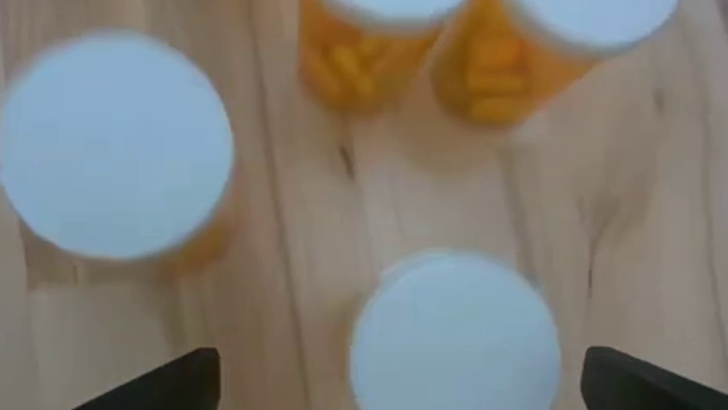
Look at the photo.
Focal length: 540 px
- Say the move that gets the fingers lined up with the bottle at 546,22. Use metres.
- 0.033 m right and 0.066 m up
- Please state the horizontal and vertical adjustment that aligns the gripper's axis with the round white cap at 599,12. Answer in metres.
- 0.045 m right and 0.069 m up
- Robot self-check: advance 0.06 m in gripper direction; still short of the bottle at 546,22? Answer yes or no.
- no
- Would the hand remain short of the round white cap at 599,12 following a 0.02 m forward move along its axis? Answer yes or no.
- yes
